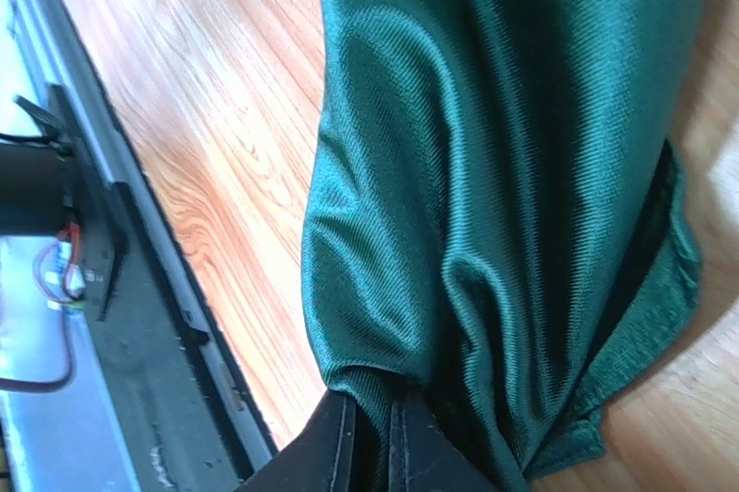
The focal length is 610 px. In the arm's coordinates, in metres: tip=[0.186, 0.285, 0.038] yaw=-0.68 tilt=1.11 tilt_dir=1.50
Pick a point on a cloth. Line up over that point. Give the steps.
Cloth: at (485, 177)
Going straight down, the gripper lands at: (448, 387)
Offset right in the image ≈ 0.036 m
Offset up in the image ≈ 0.049 m
Image right, in the arm's axes = (cos(yaw), sin(yaw)) = (cos(-0.68), sin(-0.68)) = (0.778, -0.629)
Image up, in the arm's axes = (-sin(yaw), cos(yaw)) = (0.629, 0.778)
Move = offset right × image right + offset up × image up = 0.036 × (0.778, -0.629) + 0.049 × (0.629, 0.778) = (0.059, 0.015) m
Goal = tip + move = (0.186, 0.285) + (0.059, 0.015) = (0.245, 0.300) m
Length of the move = √(0.059² + 0.015²) = 0.061 m
Lined up before the move (within 0.02 m)? 0.061 ≥ 0.02, so no
